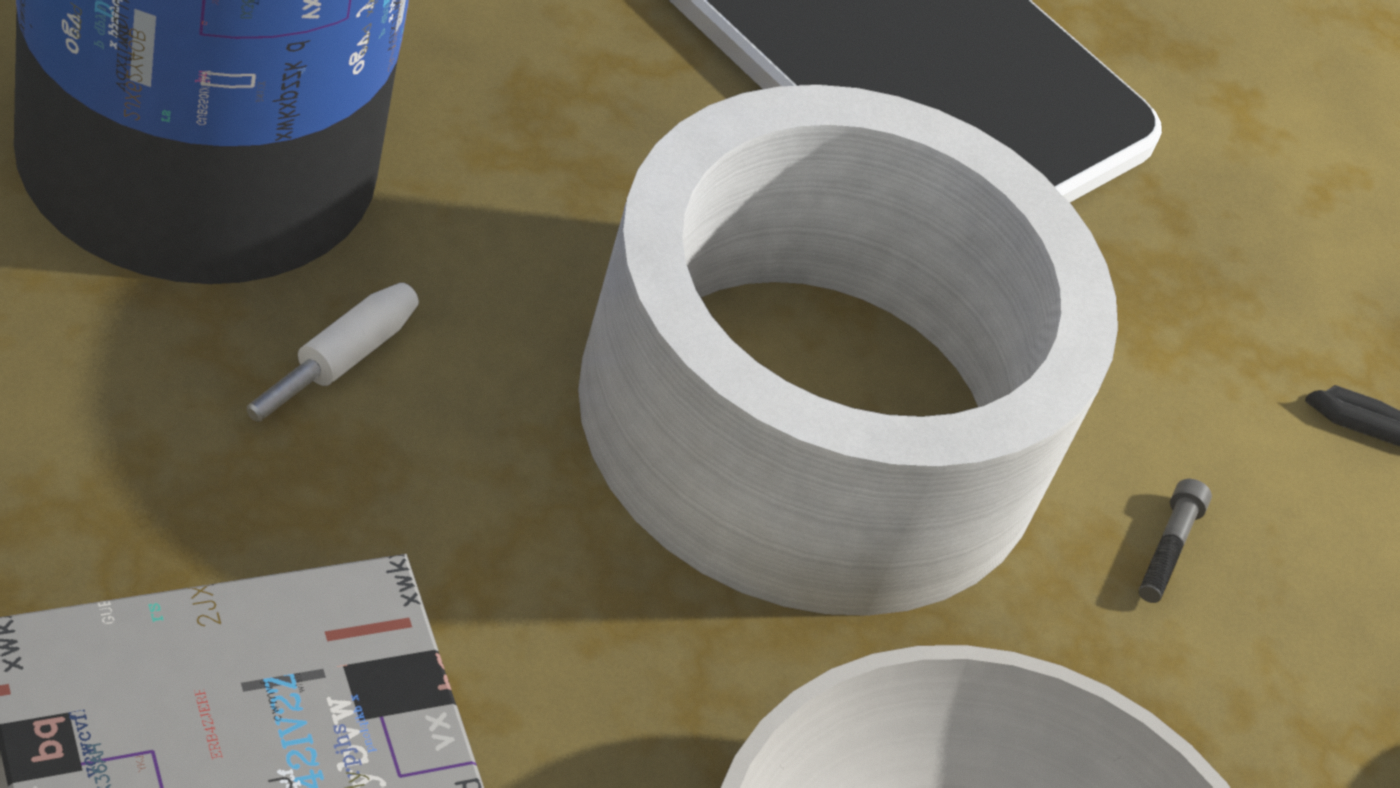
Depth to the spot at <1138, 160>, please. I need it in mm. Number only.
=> 601
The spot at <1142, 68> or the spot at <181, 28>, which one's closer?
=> spot at <181, 28>
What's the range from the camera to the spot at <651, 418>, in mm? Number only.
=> 486
